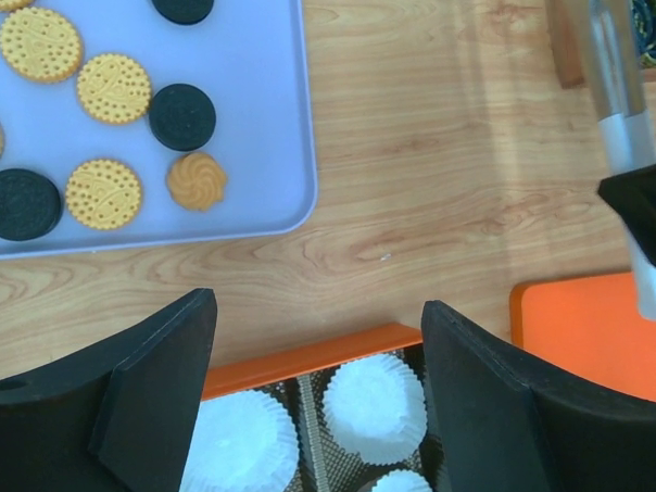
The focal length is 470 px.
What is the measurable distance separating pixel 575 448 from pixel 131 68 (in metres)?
0.34

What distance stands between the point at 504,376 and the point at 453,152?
35.7 cm

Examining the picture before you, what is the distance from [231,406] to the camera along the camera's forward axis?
13.21 inches

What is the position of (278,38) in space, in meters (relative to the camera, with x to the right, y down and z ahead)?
(-0.038, -0.161, 0.362)

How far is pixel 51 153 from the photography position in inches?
12.20

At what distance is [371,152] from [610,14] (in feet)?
0.60

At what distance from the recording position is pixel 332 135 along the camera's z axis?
379 mm

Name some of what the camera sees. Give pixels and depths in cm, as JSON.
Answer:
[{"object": "lavender tray", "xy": [252, 78], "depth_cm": 35.5}, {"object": "cookies", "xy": [111, 88], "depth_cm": 31.3}]

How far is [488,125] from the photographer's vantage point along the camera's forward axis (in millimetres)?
428

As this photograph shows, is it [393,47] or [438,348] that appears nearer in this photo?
[438,348]

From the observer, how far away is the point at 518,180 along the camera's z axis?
439 millimetres

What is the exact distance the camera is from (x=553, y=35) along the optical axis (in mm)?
452

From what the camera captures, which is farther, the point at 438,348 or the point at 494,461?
the point at 438,348

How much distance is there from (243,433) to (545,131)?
382 mm

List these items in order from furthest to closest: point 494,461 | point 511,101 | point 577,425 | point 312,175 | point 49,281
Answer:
point 511,101, point 312,175, point 49,281, point 494,461, point 577,425

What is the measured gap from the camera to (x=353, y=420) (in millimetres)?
360

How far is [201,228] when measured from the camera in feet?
1.12

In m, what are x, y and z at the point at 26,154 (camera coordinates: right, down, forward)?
(-0.200, -0.061, 0.305)
